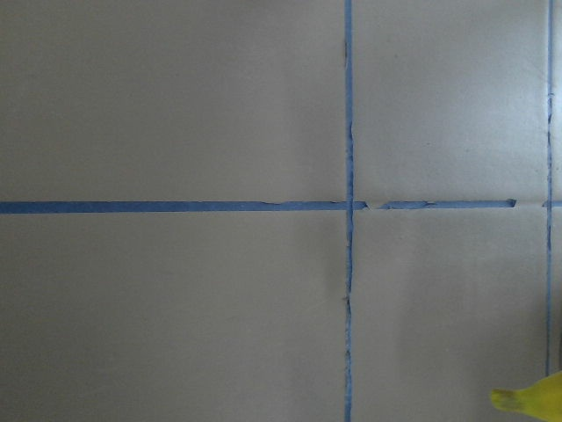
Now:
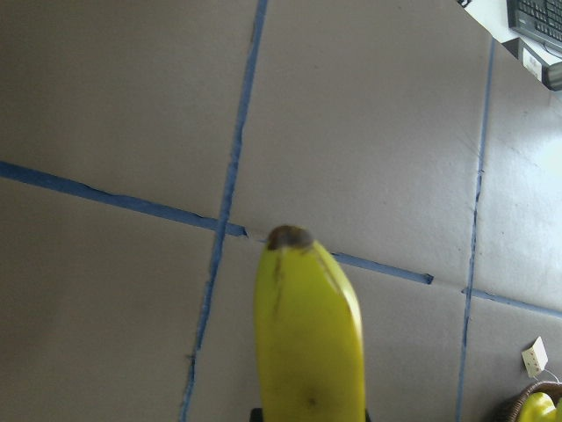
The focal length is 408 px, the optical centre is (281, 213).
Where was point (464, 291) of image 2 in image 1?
[544, 205]
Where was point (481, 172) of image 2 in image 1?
[551, 95]
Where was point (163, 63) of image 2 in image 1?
[289, 98]
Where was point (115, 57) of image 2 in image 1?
[259, 106]
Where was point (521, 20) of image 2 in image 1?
out of view
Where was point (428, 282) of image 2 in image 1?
[512, 205]
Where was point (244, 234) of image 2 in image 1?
[366, 206]
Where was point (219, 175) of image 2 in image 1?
[342, 168]
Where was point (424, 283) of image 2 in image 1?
[508, 207]
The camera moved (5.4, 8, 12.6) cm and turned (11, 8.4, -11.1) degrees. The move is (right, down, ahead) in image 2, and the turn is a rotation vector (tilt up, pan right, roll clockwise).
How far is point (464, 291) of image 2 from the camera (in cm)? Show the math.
In image 1: (544, 205)
Lens distortion: small
Corrected for the turn = (544, 205) rotated by (-11, -8.4, 11.1) degrees = (461, 324)
Shift in y = 324 - 291 = 33 px
Pixels from centre = 324 - 213 = 111 px
Depth = (focal length * move down - pixels from centre * move ahead) / shift = (408 * 8 - 111 * 12.6) / 33 = (3264 - 1398.6) / 33 = 1865.4 / 33 = 56.5 cm
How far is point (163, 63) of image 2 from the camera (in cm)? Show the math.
In image 1: (289, 98)
Lens distortion: small
Corrected for the turn = (289, 98) rotated by (-11, -8.4, 11.1) degrees = (244, 176)
Shift in y = 176 - 63 = 113 px
Pixels from centre = 176 - 213 = -37 px
Depth = (focal length * move down - pixels from centre * move ahead) / shift = (408 * 8 - (-37) * 12.6) / 113 = (3264 - (-466.2)) / 113 = 3730.2 / 113 = 33.0 cm
